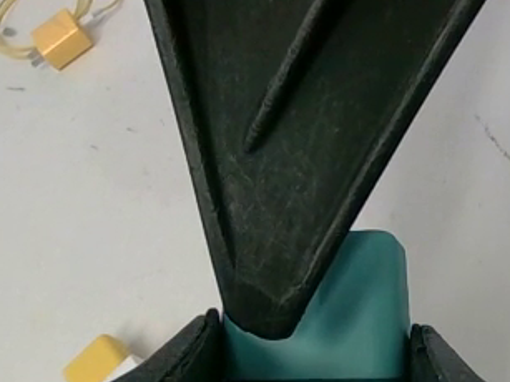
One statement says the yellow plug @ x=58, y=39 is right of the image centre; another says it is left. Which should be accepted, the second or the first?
the second
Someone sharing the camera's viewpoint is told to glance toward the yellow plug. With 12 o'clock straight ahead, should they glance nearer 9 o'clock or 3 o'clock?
9 o'clock
